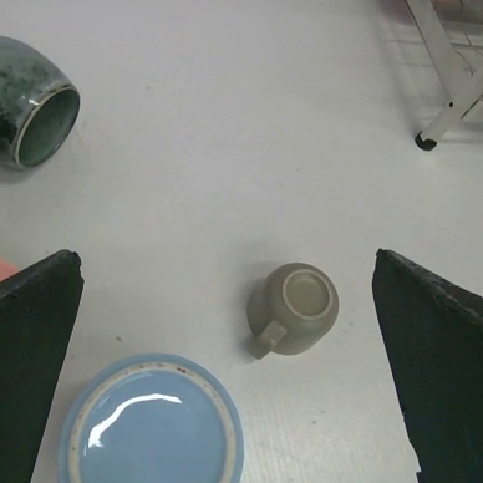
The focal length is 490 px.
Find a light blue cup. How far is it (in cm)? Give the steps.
Location: (154, 427)
Opposite edges: (65, 423), (239, 423)
Size in the image = 239 - 65 = 174 px
Real size ≈ 9.7 cm
Depth = focal length · real size / size in the image = 490 · 9.7 / 174 = 27.3 cm
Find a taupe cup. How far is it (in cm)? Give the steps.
Location: (293, 309)
Opposite edges: (248, 312), (338, 305)
Size in the image = √((338 - 248)² + (312 - 305)²) = 90 px
Real size ≈ 7.1 cm
Depth = focal length · real size / size in the image = 490 · 7.1 / 90 = 38.7 cm
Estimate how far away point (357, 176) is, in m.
0.50
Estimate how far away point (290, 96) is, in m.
0.54
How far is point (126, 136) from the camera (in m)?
0.47
